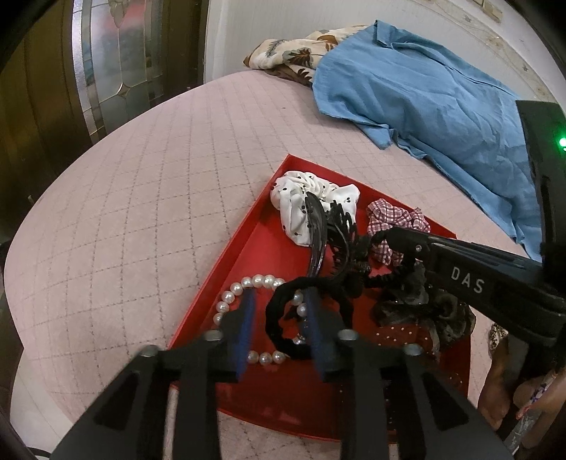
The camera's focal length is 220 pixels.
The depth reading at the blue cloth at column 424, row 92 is 14 in.
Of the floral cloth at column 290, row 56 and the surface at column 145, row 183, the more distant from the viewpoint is the floral cloth at column 290, row 56.
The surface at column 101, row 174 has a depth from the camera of 8 in.
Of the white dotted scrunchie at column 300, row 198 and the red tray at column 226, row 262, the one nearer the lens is the red tray.
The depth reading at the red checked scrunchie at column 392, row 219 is 8 in.
